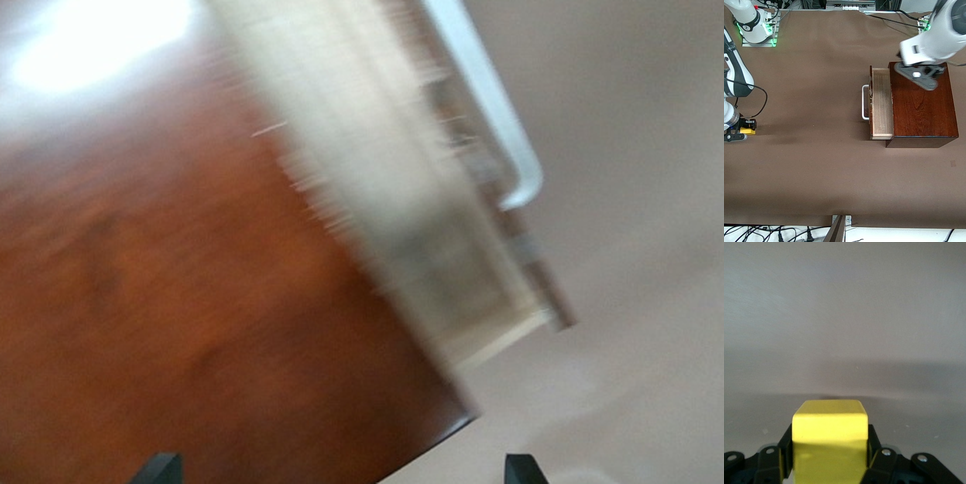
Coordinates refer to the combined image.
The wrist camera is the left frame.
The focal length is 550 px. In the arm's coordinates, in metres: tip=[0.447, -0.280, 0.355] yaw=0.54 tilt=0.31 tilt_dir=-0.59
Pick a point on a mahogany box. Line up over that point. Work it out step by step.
Mahogany box: at (134, 278)
Spot straight below the gripper: (322, 284)
Gap right in the picture ≈ -0.097 m
Gap up in the picture ≈ 0.011 m
Picture right, in the arm's axes = (cos(yaw), sin(yaw)) = (cos(0.54), sin(0.54)) = (0.858, 0.514)
Picture up, in the arm's axes = (-sin(yaw), cos(yaw)) = (-0.514, 0.858)
Move = gap right * picture right + gap up * picture up = -0.097 * (0.858, 0.514) + 0.011 * (-0.514, 0.858) = (-0.089, -0.040) m
New position = tip + move = (0.447, -0.280) + (-0.089, -0.040) = (0.358, -0.320) m
Length of the move = sqrt((-0.089)^2 + (-0.040)^2) = 0.098 m
Lined up before moving (within 0.02 m)? 0.098 >= 0.02, so no
